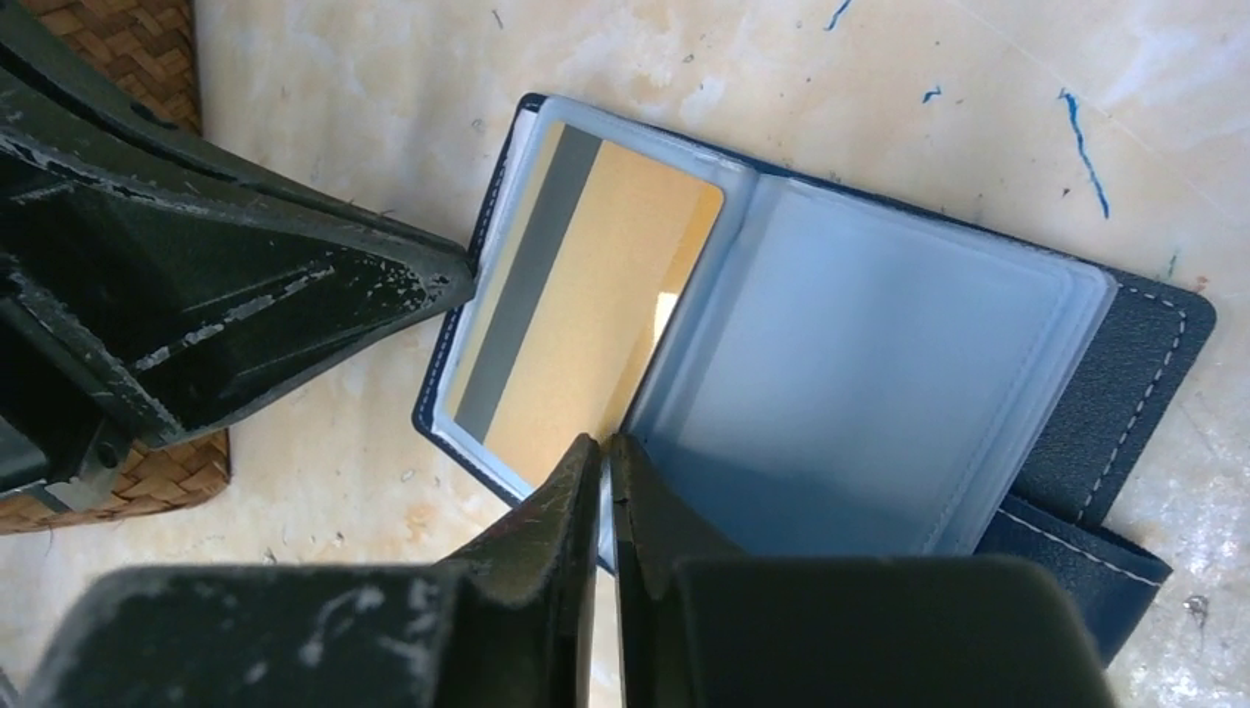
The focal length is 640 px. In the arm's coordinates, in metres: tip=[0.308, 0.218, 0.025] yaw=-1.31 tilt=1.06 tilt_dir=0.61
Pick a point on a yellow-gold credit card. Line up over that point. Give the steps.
Yellow-gold credit card: at (590, 310)
Where the gripper would land: (608, 446)
Error right in the picture ≈ -0.004 m
Error up in the picture ≈ 0.032 m
Picture right, in the arm's axes = (cos(yaw), sin(yaw)) = (cos(-1.31), sin(-1.31)) = (0.258, -0.966)
Picture up, in the arm's axes = (-sin(yaw), cos(yaw)) = (0.966, 0.258)
Move = error right × picture right + error up × picture up = -0.004 × (0.258, -0.966) + 0.032 × (0.966, 0.258) = (0.030, 0.012) m
Target = tip + move = (0.308, 0.218) + (0.030, 0.012) = (0.338, 0.230) m
Distance to move = √(0.030² + 0.012²) = 0.032 m
Lined up before moving (within 0.02 m)? 0.032 ≥ 0.02, so no
